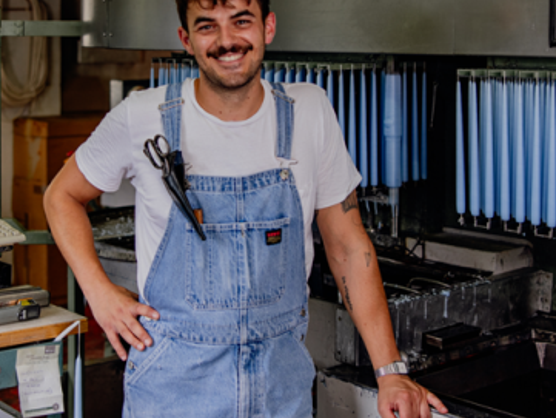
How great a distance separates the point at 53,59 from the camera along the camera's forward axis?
19.4 feet

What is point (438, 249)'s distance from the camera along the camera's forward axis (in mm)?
2511

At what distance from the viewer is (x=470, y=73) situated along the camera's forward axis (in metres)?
2.16

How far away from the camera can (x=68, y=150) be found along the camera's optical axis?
5.43 m

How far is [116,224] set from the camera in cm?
306

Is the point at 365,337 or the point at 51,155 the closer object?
the point at 365,337

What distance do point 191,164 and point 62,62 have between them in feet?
14.7

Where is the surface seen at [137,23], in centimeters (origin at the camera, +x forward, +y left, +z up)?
(277, 38, 50)

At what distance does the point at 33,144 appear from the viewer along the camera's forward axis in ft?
18.0

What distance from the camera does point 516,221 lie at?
7.03 ft

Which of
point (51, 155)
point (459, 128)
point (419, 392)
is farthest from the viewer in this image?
point (51, 155)

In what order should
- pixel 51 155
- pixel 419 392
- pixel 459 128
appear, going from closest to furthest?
1. pixel 419 392
2. pixel 459 128
3. pixel 51 155

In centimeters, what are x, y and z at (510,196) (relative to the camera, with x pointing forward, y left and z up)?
(214, -48, 3)

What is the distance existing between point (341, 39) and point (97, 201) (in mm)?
1321

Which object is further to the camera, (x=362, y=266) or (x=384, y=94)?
(x=384, y=94)

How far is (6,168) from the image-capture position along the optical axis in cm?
591

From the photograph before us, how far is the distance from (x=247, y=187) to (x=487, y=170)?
0.64 meters

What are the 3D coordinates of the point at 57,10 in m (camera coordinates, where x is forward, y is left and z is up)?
(5.87, 1.27, 1.15)

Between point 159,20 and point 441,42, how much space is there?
878 mm

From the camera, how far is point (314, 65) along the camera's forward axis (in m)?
2.49

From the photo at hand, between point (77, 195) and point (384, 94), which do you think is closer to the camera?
point (77, 195)

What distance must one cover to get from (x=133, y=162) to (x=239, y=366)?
39 centimetres

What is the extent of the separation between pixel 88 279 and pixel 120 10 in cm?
123
